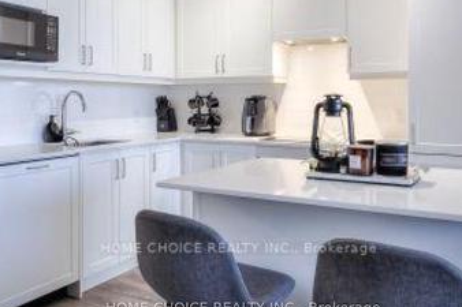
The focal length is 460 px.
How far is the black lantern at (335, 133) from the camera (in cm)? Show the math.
Edges: (337, 94), (329, 172)
Physical size ≈ 32.7 cm
Apparent size = sqrt((337 - 329)^2 + (172 - 94)^2) = 78 px
Distance = focal length * physical size / apparent size = 460 * 32.7 / 78 = 192.8 cm
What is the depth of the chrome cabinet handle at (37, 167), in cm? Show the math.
Edges: (25, 168), (49, 166)
Physical size ≈ 14.2 cm
Apparent size = sqrt((49 - 25)^2 + (168 - 166)^2) = 24 px
Distance = focal length * physical size / apparent size = 460 * 14.2 / 24 = 272.2 cm
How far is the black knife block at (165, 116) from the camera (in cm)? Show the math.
Edges: (164, 95), (167, 132)
Physical size ≈ 36.4 cm
Apparent size = sqrt((167 - 164)^2 + (132 - 95)^2) = 37 px
Distance = focal length * physical size / apparent size = 460 * 36.4 / 37 = 452.5 cm
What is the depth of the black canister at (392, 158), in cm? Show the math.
Edges: (392, 142), (392, 176)
Physical size ≈ 13.0 cm
Apparent size = 176 - 142 = 34 px
Distance = focal length * physical size / apparent size = 460 * 13.0 / 34 = 175.9 cm
